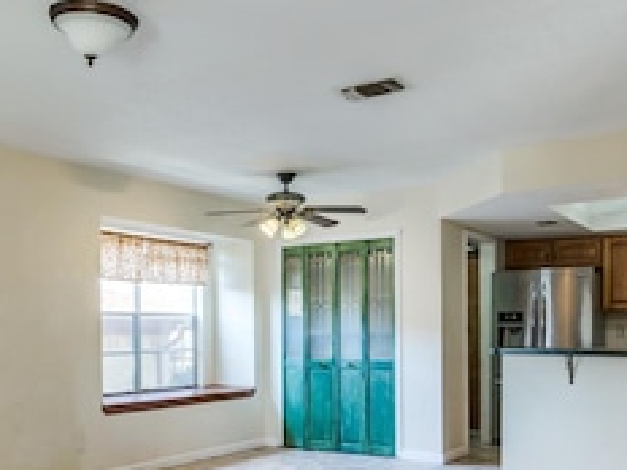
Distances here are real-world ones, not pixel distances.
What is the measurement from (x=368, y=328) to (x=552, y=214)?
189cm

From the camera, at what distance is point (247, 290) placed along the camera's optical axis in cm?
789

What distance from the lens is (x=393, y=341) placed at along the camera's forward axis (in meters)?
7.31

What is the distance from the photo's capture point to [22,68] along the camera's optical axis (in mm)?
3779

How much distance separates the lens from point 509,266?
28.7ft

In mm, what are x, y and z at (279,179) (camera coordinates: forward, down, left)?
(6649, -454, 341)

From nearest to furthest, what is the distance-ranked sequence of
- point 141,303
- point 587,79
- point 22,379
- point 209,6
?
point 209,6 < point 587,79 < point 22,379 < point 141,303

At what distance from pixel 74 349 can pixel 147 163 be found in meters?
1.59

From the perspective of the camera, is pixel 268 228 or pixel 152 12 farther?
pixel 268 228

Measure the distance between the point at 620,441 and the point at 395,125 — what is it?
266 cm

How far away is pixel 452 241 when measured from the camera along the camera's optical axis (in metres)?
7.38

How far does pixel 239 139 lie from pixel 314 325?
2955 millimetres

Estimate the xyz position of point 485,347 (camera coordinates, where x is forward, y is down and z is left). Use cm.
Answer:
(850, 126, -180)

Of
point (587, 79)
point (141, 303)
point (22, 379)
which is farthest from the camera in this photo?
point (141, 303)

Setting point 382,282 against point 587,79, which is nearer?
point 587,79

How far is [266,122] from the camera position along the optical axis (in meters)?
4.91

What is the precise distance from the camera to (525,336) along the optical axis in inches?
322

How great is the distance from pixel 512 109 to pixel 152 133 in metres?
2.24

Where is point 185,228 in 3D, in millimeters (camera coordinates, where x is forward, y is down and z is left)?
(6984, -49, 1238)

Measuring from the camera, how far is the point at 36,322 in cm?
539

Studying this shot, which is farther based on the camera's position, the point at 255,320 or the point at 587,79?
the point at 255,320

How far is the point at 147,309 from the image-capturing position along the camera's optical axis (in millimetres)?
7221

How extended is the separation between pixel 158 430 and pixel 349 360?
208 cm
